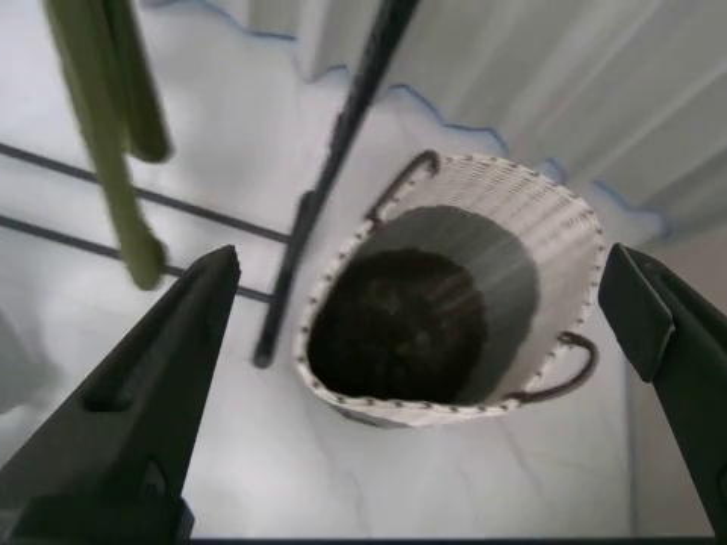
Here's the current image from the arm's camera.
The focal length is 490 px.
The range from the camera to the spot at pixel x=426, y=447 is 1017 millimeters.
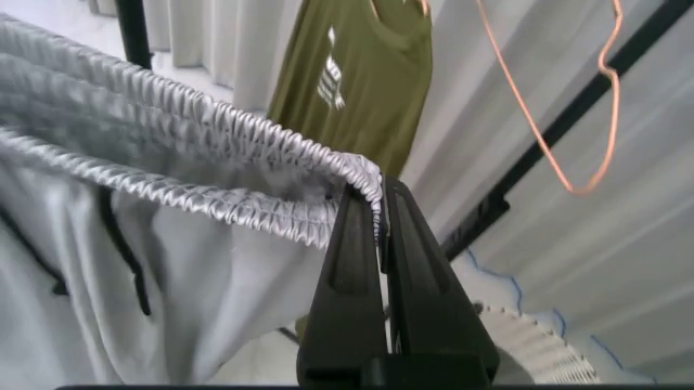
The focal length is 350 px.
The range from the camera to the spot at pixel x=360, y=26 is 405 millimeters.
